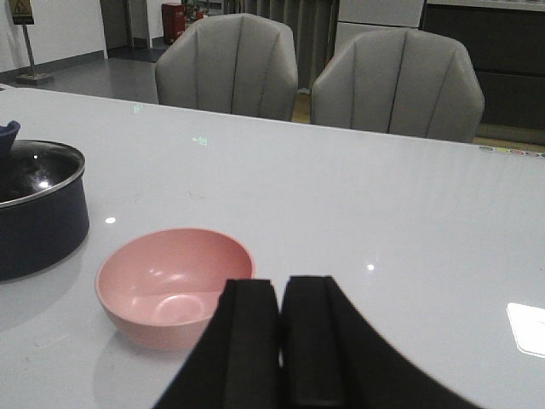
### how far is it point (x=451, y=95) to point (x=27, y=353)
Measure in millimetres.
approximately 1161 millimetres

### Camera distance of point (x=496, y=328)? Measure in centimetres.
approximately 40.9 centimetres

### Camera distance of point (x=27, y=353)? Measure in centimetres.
approximately 35.5 centimetres

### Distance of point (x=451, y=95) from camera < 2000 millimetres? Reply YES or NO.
YES

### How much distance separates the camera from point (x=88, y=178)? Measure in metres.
approximately 0.647 metres

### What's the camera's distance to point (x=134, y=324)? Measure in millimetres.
approximately 324 millimetres

